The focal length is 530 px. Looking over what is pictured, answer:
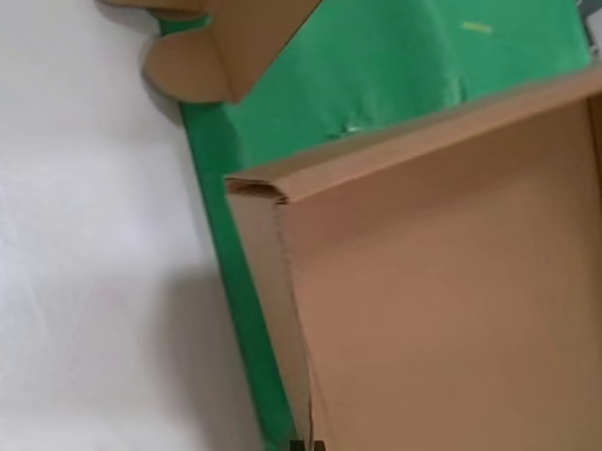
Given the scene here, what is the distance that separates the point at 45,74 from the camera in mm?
238

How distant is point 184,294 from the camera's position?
0.797ft

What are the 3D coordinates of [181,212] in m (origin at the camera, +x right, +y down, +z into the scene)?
(-0.058, -0.006, 0.257)

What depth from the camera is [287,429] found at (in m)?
0.248

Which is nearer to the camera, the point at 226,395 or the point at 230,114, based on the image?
the point at 226,395

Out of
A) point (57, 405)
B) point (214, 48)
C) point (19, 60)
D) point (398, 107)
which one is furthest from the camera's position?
point (398, 107)

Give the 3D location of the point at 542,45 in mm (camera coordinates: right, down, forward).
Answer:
(258, -192, 599)

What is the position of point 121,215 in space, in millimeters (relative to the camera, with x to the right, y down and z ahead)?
(-81, -5, 237)

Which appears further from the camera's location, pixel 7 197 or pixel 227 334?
pixel 227 334

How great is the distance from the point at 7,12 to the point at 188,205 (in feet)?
0.385

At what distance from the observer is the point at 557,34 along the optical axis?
2.067ft

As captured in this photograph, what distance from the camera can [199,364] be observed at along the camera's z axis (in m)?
0.236

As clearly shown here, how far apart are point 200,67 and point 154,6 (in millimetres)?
39

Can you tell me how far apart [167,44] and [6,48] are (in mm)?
76

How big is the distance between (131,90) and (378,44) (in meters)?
0.216

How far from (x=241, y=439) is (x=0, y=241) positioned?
5.26 inches

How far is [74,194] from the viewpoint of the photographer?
22.6 centimetres

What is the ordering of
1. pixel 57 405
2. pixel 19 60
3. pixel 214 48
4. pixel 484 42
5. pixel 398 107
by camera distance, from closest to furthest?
pixel 57 405, pixel 19 60, pixel 214 48, pixel 398 107, pixel 484 42

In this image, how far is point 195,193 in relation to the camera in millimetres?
266

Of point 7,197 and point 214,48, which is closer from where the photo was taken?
point 7,197

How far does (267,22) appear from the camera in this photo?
0.247m

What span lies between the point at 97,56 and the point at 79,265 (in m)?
0.107

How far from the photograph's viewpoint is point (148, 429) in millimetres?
211
